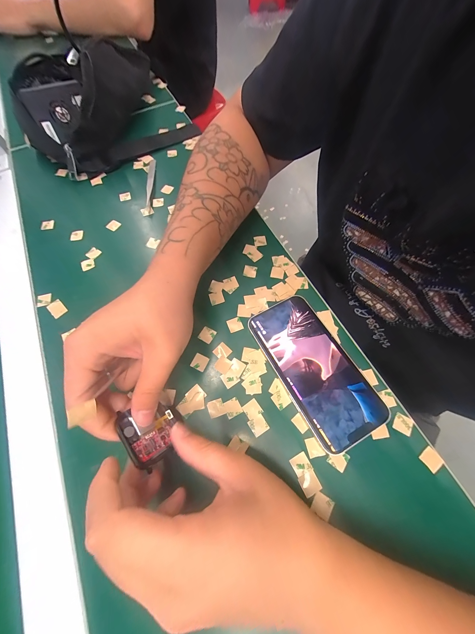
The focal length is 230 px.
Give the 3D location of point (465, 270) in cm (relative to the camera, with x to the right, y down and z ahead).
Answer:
(15.9, -3.2, 16.3)

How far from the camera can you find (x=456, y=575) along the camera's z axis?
163 millimetres

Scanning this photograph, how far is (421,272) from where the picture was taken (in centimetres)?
20.3

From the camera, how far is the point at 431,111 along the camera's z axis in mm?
144

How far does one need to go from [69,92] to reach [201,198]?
0.29 meters

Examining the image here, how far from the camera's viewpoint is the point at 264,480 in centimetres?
14.8

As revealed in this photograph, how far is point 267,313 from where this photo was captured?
25.0 centimetres

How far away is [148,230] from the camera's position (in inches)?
12.50

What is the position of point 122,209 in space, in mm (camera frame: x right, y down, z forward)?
(-164, -153, 332)

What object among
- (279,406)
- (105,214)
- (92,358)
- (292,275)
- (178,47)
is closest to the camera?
(92,358)

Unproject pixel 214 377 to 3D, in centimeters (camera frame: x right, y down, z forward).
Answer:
(-2.3, 6.1, 23.3)

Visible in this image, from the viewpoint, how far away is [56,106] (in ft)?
1.05

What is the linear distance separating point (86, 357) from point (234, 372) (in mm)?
129

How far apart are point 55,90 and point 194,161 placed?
0.25m

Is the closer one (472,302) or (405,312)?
(472,302)

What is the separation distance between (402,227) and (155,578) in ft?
0.87

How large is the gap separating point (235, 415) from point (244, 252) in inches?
7.43

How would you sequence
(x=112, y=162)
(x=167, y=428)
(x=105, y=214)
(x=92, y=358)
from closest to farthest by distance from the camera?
(x=92, y=358), (x=167, y=428), (x=105, y=214), (x=112, y=162)

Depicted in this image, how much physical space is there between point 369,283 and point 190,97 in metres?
1.06

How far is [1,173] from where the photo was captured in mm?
371

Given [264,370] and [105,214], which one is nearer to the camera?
[264,370]

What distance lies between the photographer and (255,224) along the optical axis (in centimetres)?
30.7

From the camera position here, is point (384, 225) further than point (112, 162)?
No
